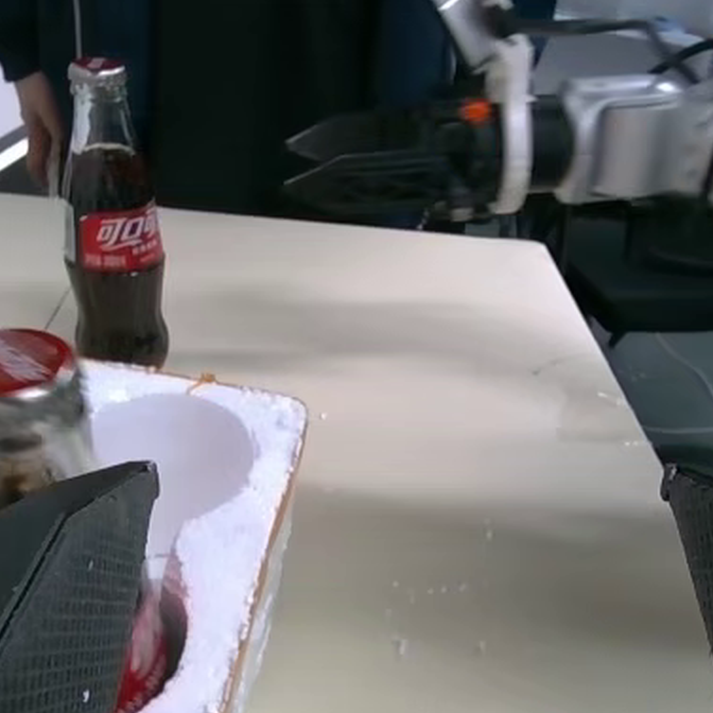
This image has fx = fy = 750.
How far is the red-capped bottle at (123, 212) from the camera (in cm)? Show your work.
True size ≈ 4.8 cm
Edges: (67, 214), (156, 211)
Size in the image = √((156 - 67)² + (214 - 211)²) = 89 px
Distance from the camera = focal length × true size / size in the image = 750 × 4.8 / 89 = 40.4 cm
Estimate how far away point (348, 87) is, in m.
0.714
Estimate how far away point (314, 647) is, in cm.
31.8
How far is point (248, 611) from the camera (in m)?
0.210
